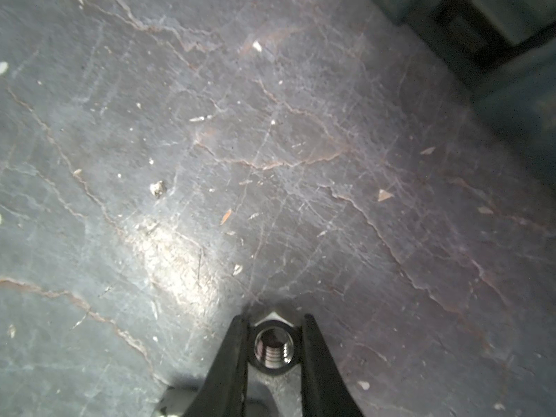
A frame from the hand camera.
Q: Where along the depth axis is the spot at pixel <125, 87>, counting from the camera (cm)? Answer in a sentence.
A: The camera is separated from the spot at pixel <125, 87> by 9.4 cm.
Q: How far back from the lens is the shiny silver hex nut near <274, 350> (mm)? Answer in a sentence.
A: The shiny silver hex nut near <274, 350> is at a depth of 95 mm.
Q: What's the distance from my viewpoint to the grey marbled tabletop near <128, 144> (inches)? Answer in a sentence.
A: The grey marbled tabletop near <128, 144> is at a depth of 3.8 in.
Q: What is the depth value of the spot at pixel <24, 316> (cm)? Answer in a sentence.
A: From the viewpoint of this photo, the spot at pixel <24, 316> is 10.2 cm away.
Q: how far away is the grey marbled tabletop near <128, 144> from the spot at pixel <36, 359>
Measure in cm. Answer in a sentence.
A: A string stretched from the spot at pixel <36, 359> to the grey marbled tabletop near <128, 144> would measure 9.7 cm.
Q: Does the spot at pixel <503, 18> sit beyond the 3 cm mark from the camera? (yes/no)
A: Yes.
